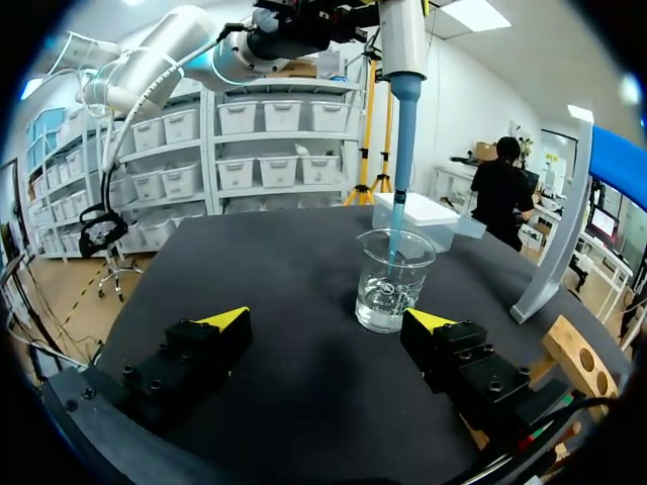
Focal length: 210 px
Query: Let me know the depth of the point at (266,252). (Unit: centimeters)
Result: Approximately 30.9 cm
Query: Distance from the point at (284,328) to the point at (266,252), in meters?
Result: Approximately 0.148 m
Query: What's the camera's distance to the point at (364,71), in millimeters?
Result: Approximately 1249 mm
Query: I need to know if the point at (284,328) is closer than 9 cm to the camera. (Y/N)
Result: N
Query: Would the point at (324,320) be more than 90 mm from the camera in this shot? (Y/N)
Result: Y
